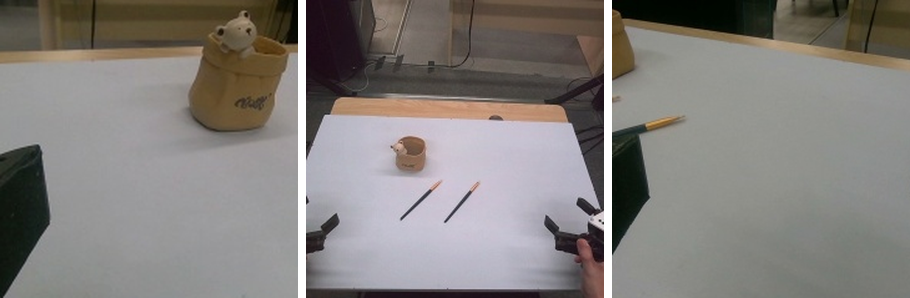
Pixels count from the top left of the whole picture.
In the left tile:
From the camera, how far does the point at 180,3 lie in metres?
1.67

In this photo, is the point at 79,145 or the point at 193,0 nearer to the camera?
the point at 79,145

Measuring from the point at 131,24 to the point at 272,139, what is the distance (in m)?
1.47

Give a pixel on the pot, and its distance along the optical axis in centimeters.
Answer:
(236,84), 28.9 centimeters

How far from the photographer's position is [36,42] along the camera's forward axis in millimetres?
2535

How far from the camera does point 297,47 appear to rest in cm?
67.1

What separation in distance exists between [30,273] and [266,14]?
2.00m

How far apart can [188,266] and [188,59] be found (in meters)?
0.35

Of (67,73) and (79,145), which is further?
(67,73)

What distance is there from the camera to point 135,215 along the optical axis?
218 millimetres

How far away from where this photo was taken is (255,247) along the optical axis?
203 millimetres

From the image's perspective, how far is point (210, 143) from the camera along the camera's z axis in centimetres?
29.9

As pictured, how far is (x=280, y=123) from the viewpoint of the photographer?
1.132ft

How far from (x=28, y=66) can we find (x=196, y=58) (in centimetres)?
22.5

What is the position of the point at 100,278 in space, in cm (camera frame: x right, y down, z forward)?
(-2.5, 6.8, 17.7)

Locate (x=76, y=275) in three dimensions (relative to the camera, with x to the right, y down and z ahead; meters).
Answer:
(-0.037, 0.066, 0.178)

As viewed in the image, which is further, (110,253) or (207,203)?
(207,203)

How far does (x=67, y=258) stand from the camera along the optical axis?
0.19 meters
